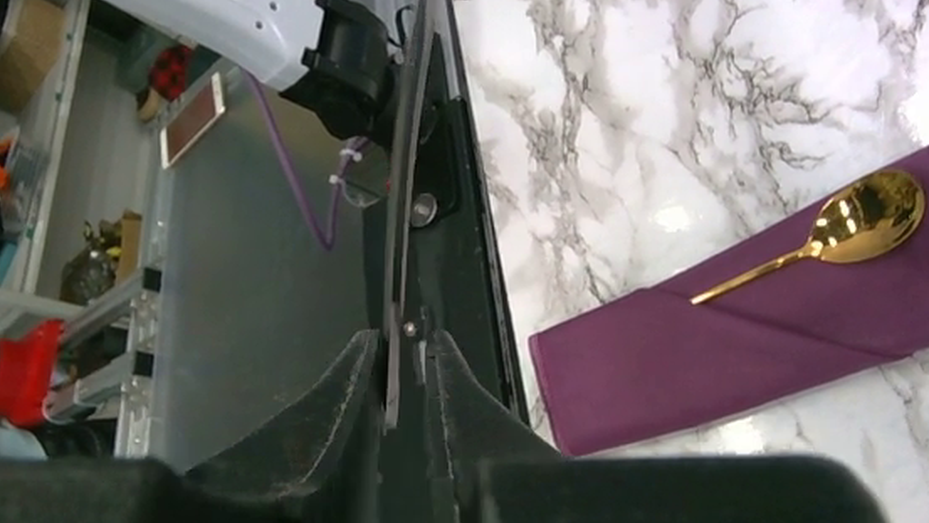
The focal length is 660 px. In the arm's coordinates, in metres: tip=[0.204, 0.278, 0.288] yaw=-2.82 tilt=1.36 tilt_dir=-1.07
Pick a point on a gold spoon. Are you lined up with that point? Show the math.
Gold spoon: at (876, 212)
Spot straight below the gripper: (762, 457)
Offset right in the picture ≈ 0.081 m
Offset up in the picture ≈ 0.102 m
Picture right, in the arm's axes = (cos(yaw), sin(yaw)) = (cos(-2.82), sin(-2.82)) = (-0.949, -0.316)
Picture up, in the arm's axes = (-sin(yaw), cos(yaw)) = (0.316, -0.949)
Move = offset right · picture right + offset up · picture up = 0.081 · (-0.949, -0.316) + 0.102 · (0.316, -0.949) = (-0.045, -0.122) m
Target = tip + move = (0.204, 0.278) + (-0.045, -0.122) = (0.159, 0.156) m
Length of the move = √((-0.045)² + (-0.122)²) = 0.130 m
Lined up (within 0.02 m)? 0.130 ≥ 0.02, so no
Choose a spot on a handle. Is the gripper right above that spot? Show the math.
Handle: at (790, 258)
Spot straight below the gripper: (762, 457)
Offset right in the picture ≈ 0.037 m
Offset up in the picture ≈ 0.096 m
Picture right, in the arm's axes = (cos(yaw), sin(yaw)) = (cos(-2.82), sin(-2.82)) = (-0.949, -0.316)
Picture up, in the arm's axes = (-sin(yaw), cos(yaw)) = (0.316, -0.949)
Move = offset right · picture right + offset up · picture up = 0.037 · (-0.949, -0.316) + 0.096 · (0.316, -0.949) = (-0.005, -0.103) m
Target = tip + move = (0.204, 0.278) + (-0.005, -0.103) = (0.199, 0.175) m
Length of the move = √((-0.005)² + (-0.103)²) = 0.103 m
Lined up (within 0.02 m)? 0.103 ≥ 0.02, so no
